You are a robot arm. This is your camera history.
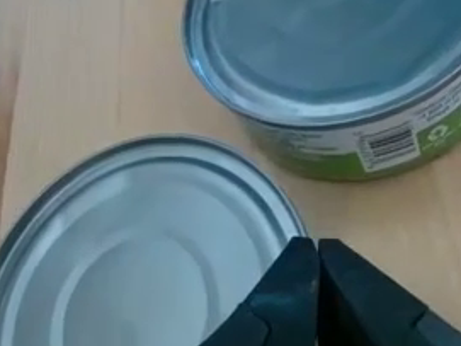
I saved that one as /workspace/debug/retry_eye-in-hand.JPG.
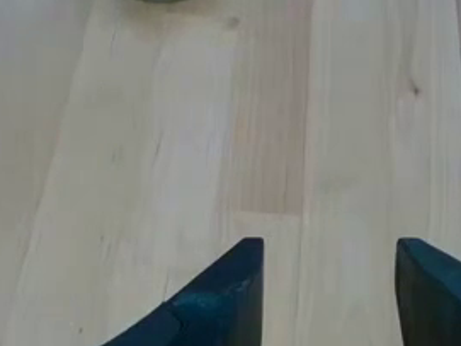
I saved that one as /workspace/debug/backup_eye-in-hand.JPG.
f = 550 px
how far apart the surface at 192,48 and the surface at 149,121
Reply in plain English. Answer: 5.6 cm
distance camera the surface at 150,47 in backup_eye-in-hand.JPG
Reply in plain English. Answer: That's 34.0 cm.
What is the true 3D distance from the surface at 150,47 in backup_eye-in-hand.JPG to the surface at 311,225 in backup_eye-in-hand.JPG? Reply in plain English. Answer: Just about 14.8 cm.
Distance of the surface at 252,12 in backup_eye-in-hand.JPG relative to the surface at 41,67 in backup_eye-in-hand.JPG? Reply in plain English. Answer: roughly 13.3 cm
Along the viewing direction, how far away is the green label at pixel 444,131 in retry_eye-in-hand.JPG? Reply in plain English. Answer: Roughly 13.0 cm.
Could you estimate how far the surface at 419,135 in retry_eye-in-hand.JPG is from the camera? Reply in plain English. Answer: I'd say 12.7 cm.
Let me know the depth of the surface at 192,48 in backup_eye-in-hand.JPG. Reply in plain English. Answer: 33.8 cm or so.
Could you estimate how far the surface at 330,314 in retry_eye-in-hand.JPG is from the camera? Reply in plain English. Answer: Roughly 8.5 cm.
